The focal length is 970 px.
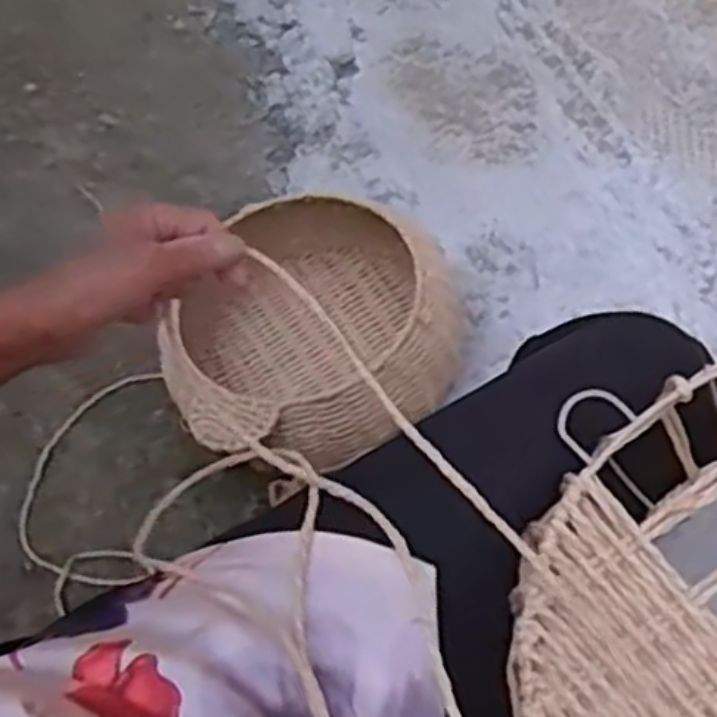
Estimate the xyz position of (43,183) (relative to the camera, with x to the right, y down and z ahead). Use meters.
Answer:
(-0.400, -0.223, 1.238)

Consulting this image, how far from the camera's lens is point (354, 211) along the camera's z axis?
1047 mm

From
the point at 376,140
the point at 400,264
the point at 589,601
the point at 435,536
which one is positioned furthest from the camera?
the point at 376,140

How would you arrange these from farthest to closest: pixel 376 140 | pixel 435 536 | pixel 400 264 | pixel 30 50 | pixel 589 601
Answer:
pixel 30 50 > pixel 376 140 > pixel 400 264 > pixel 435 536 > pixel 589 601

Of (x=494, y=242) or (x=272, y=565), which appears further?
(x=494, y=242)

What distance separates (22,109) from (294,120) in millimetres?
377

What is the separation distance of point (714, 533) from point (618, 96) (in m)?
0.615

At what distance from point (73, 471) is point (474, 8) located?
85.5cm

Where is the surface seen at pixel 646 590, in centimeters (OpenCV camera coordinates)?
(12.3, 9.9, 41.3)

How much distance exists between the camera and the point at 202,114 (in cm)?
130.4

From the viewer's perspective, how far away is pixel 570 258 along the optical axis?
3.619 ft

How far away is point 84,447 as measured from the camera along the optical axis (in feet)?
3.390

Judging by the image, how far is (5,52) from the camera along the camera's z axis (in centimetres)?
135.4

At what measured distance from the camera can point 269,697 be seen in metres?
0.420

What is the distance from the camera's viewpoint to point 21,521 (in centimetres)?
98.2

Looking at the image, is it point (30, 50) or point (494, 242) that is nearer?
point (494, 242)

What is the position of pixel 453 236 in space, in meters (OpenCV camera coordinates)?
(0.113, -0.145, 1.143)

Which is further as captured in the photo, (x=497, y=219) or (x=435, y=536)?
(x=497, y=219)

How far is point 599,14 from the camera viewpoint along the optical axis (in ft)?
4.449

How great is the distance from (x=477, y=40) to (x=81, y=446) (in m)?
0.772

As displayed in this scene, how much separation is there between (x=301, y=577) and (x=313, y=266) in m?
0.687

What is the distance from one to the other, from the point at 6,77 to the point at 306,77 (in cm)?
41.6

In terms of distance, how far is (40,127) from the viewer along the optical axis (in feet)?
4.268
